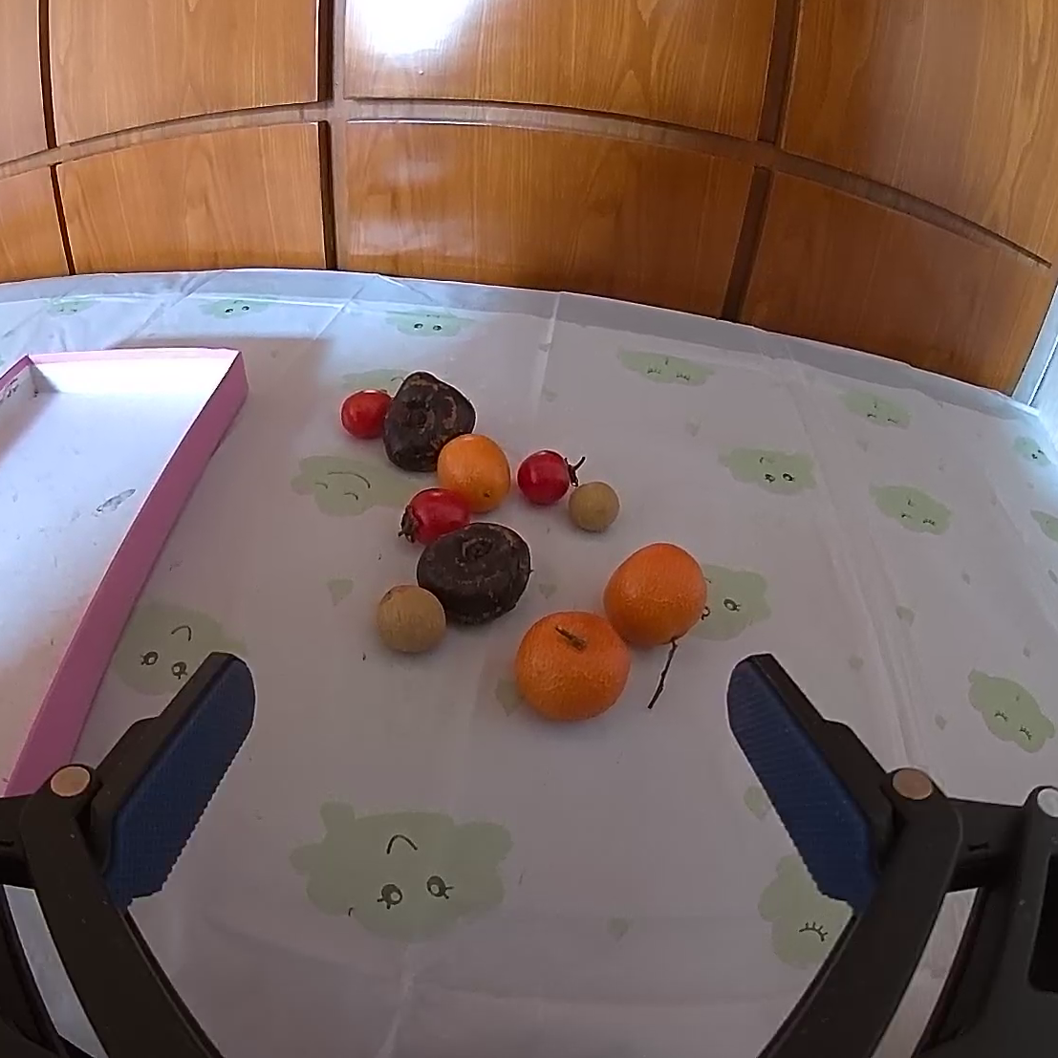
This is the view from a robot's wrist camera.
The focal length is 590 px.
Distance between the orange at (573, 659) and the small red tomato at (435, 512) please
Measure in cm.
~9.7 centimetres

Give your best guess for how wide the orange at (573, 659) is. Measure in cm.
~3.9 centimetres

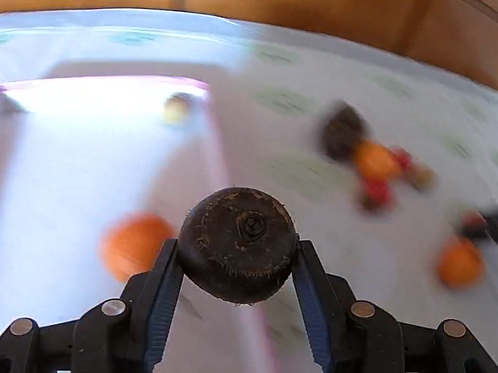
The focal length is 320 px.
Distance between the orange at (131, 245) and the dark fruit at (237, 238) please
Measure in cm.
~6.3 centimetres

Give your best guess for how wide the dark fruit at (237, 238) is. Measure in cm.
~4.1 centimetres

